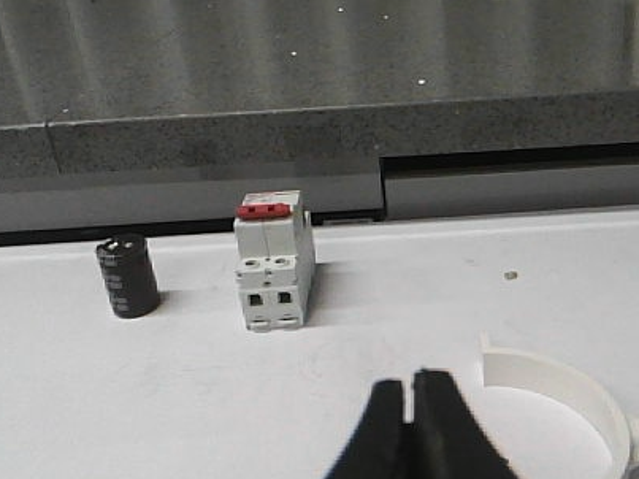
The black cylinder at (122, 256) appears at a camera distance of 47.8 centimetres.
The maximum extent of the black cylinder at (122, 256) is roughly 5.3 centimetres.
